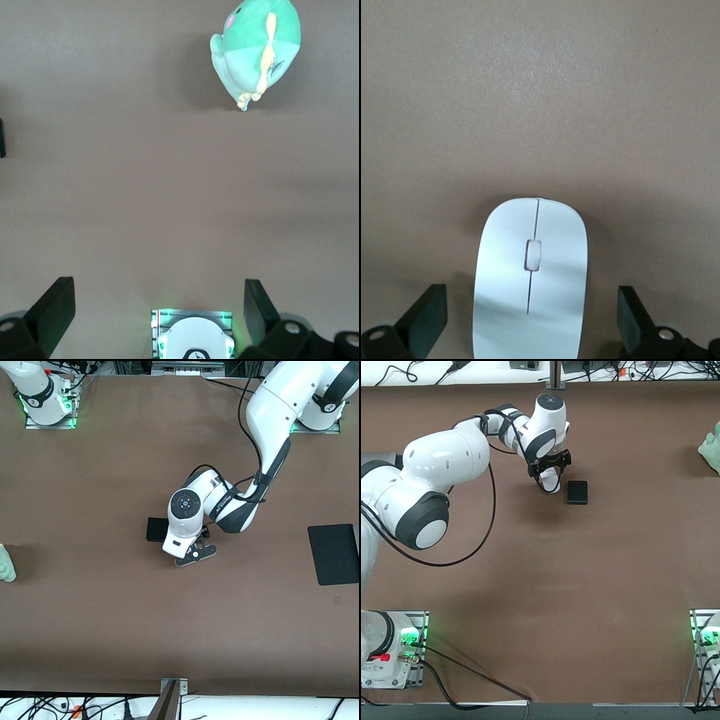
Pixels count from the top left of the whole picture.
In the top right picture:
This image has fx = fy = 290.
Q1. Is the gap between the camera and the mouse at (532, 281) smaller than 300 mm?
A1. yes

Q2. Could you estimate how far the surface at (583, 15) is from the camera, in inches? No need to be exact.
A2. about 6 in

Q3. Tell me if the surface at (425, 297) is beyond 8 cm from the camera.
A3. yes

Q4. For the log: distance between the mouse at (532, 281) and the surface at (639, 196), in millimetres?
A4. about 75 mm

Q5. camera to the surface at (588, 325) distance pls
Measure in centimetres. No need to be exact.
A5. about 17 cm

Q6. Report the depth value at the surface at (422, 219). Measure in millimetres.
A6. about 171 mm

